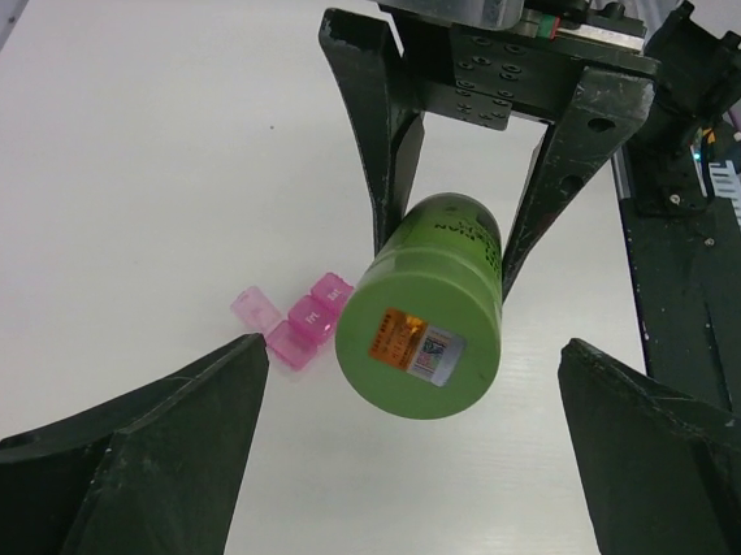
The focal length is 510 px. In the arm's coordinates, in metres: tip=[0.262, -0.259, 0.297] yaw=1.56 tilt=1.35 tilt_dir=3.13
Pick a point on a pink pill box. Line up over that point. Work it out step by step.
Pink pill box: at (293, 325)
Where the gripper would land: (408, 352)
Offset right in the picture ≈ -0.104 m
Offset up in the picture ≈ 0.120 m
Picture right, in the arm's axes = (cos(yaw), sin(yaw)) = (cos(1.56), sin(1.56)) = (0.011, 1.000)
Picture up, in the arm's axes = (-sin(yaw), cos(yaw)) = (-1.000, 0.011)
Move = offset right · picture right + offset up · picture up = -0.104 · (0.011, 1.000) + 0.120 · (-1.000, 0.011) = (-0.121, -0.103) m
Goal = tip + move = (0.262, -0.259) + (-0.121, -0.103) = (0.141, -0.362) m
Length of the move = √((-0.121)² + (-0.103)²) = 0.159 m
Lined up already (within 0.02 m)? 0.159 ≥ 0.02, so no
